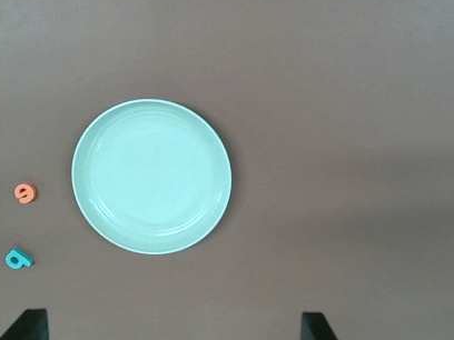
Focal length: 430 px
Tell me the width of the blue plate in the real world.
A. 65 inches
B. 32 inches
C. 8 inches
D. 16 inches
C

